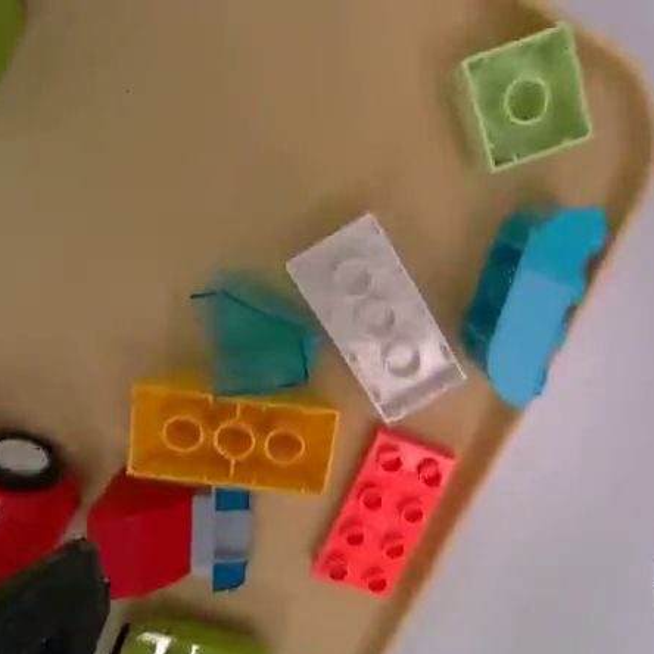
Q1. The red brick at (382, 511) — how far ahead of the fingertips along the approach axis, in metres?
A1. 0.094 metres

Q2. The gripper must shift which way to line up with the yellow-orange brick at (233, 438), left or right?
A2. left

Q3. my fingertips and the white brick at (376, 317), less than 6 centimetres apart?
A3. nope

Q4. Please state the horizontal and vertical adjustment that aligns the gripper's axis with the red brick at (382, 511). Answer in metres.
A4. left: 0.001 metres, down: 0.070 metres

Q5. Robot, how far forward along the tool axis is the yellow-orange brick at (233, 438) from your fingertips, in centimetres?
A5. 8.5 centimetres

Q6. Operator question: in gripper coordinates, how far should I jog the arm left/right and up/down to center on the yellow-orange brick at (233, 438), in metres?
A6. left: 0.048 metres, down: 0.031 metres

